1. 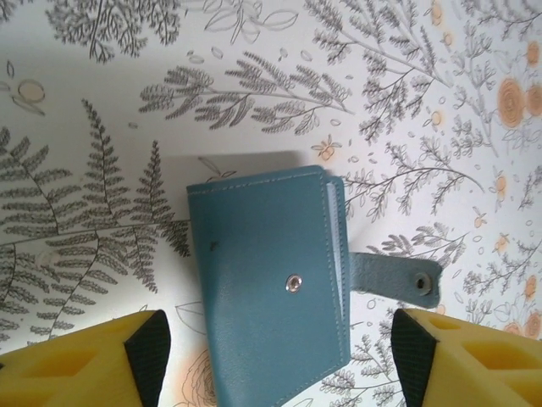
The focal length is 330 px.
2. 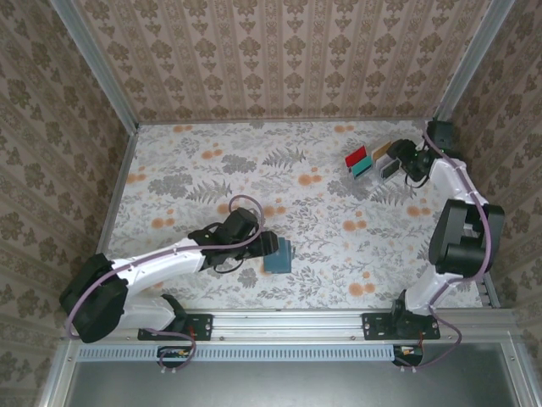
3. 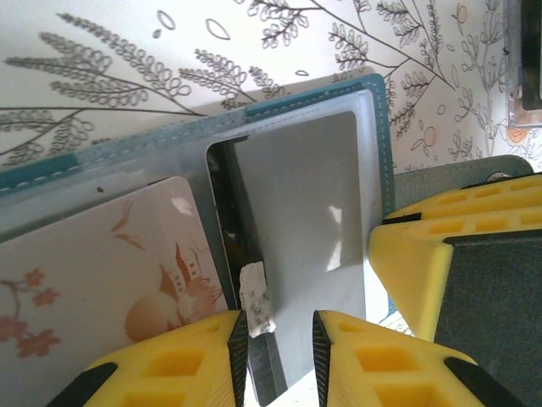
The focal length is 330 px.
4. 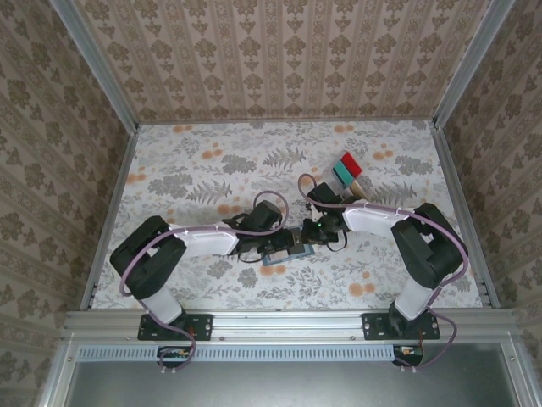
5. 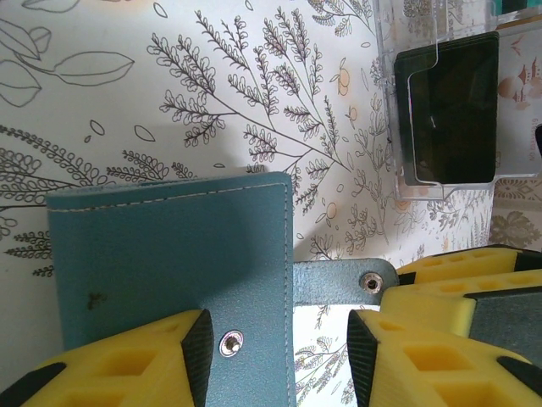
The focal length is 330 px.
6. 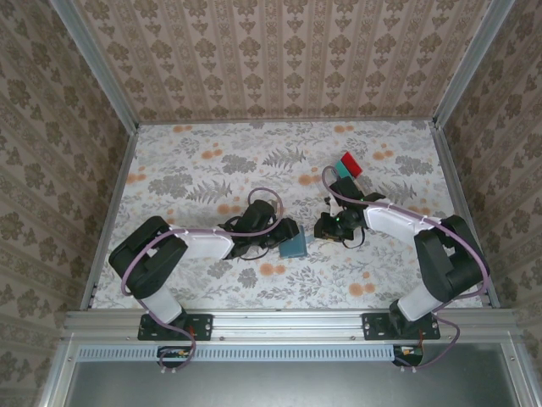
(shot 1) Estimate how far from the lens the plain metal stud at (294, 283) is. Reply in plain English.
It's 15.0 centimetres away.
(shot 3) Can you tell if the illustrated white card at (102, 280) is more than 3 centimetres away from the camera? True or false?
true
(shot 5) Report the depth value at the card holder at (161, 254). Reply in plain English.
Around 8.6 centimetres.
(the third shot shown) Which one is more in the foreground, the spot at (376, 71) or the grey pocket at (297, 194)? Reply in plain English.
The grey pocket at (297, 194) is nearer.
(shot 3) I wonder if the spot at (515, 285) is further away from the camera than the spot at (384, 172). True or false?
false
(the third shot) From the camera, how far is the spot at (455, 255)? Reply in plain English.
I'd estimate 8.6 centimetres.
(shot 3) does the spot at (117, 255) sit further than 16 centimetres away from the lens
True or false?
false
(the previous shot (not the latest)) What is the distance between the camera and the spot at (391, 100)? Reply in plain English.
Its depth is about 20.7 centimetres.
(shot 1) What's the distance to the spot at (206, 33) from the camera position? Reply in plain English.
Maybe 14.2 centimetres.
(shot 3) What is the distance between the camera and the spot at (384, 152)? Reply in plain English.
It's about 12.1 centimetres away.
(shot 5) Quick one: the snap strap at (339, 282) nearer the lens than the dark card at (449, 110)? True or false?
true
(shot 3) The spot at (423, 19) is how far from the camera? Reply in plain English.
About 13.0 centimetres from the camera.
